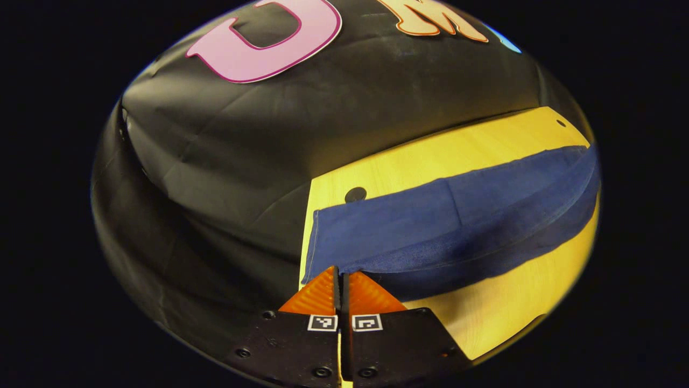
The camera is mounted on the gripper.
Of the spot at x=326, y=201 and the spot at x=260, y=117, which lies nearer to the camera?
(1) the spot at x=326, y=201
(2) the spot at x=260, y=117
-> 2
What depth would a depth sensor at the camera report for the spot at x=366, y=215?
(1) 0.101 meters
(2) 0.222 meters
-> 2
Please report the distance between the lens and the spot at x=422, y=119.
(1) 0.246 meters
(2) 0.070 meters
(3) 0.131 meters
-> 1
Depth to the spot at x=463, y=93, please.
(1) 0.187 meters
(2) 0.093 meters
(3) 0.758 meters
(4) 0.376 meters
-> 1
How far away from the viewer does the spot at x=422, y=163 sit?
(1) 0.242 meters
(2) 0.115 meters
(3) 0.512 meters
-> 1
